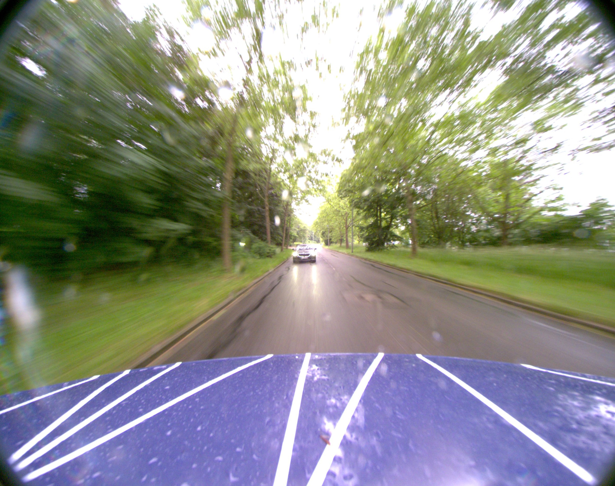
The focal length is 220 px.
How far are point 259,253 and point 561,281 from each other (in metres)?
17.3

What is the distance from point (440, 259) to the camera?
13.4 metres

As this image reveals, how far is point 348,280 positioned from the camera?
9.21m

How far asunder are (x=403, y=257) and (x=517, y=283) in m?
10.7

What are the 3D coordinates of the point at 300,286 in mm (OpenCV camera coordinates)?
(-299, 1585, 8380)

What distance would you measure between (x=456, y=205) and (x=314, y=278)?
28.6 meters

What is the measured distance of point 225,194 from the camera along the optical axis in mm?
8947

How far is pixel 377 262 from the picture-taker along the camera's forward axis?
16.3 meters

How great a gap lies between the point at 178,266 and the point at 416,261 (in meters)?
13.9

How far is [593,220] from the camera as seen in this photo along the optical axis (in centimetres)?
1835

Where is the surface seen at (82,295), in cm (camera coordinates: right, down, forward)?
(-581, 129, 555)

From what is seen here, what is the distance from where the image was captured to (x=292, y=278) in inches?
403

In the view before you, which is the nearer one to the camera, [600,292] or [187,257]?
[600,292]

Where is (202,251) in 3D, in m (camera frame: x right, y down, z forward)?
(-6.30, 0.39, 12.87)

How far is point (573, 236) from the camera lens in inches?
744

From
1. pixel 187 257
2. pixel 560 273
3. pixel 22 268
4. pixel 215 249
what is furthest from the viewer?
pixel 215 249

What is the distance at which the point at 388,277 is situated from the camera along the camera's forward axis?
10.2 metres

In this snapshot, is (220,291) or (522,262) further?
(522,262)

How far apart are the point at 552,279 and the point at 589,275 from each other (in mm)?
803

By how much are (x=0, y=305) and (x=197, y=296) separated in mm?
3324

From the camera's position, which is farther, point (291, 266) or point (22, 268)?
point (291, 266)

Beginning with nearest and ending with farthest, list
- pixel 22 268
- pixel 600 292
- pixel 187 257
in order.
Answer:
pixel 22 268 < pixel 600 292 < pixel 187 257

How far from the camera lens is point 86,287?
620cm
